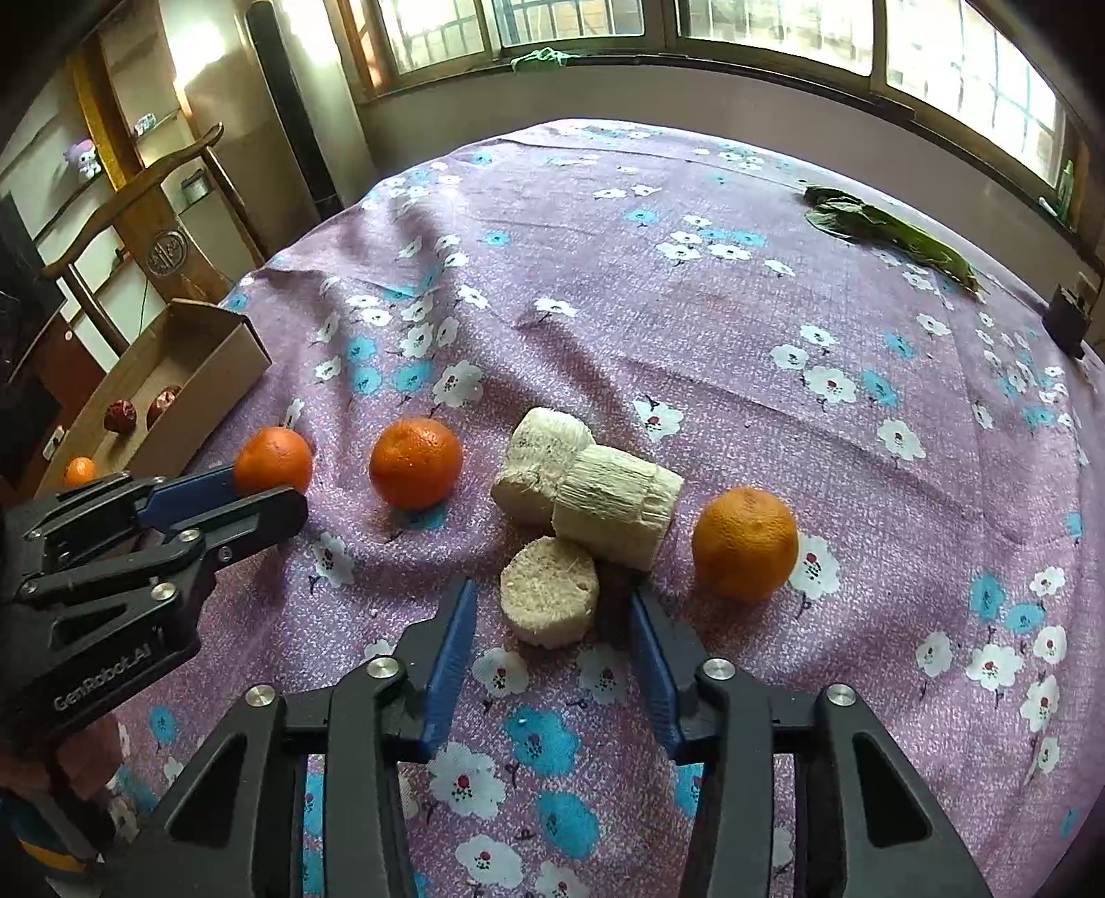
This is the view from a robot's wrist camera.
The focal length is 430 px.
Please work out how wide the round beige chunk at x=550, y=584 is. roughly 2.7 centimeters
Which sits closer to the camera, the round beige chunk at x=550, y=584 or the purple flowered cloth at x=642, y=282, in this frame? the round beige chunk
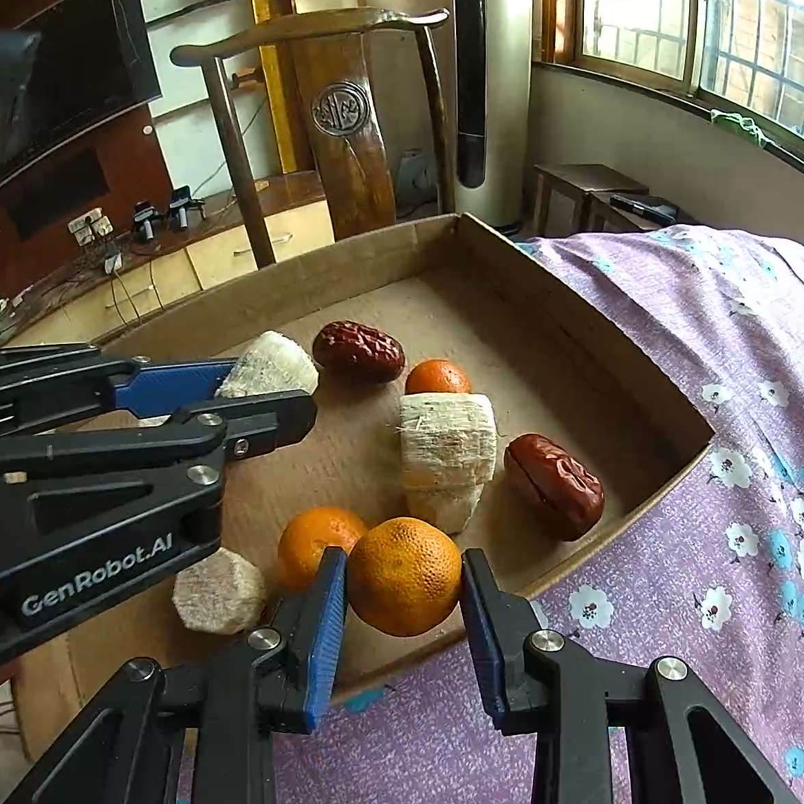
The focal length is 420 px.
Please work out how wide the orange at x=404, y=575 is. roughly 3.1 centimeters
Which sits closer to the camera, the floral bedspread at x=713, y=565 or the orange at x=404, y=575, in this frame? the orange
